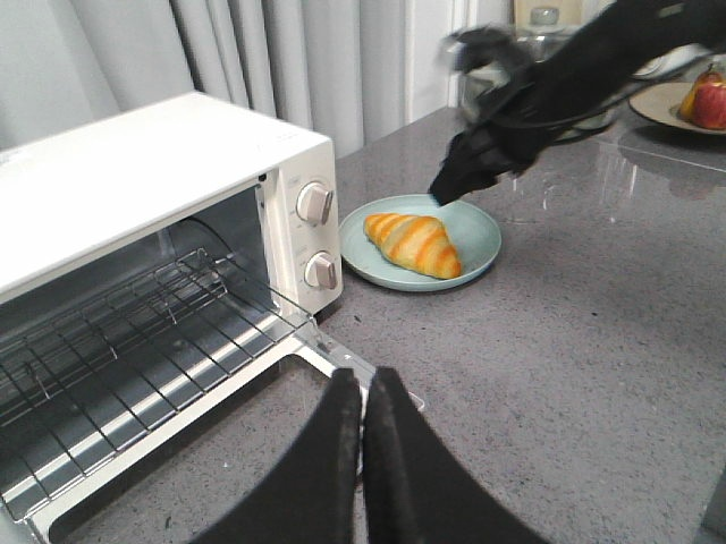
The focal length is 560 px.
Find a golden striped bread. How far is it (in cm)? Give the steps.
Position in the image: (414, 243)
Edges: (407, 268), (421, 215)
Apparent size = √((421 - 407)² + (268 - 215)²) = 55 px
Real size ≈ 6.7 cm
Distance = focal length × real size / apparent size = 560 × 6.7 / 55 = 68.2 cm
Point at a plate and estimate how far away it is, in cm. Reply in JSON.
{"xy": [474, 235], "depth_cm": 70.2}
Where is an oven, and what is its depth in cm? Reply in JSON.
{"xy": [170, 271], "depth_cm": 59.2}
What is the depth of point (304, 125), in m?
0.834
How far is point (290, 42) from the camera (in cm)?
75.4
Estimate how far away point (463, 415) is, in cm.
47.9
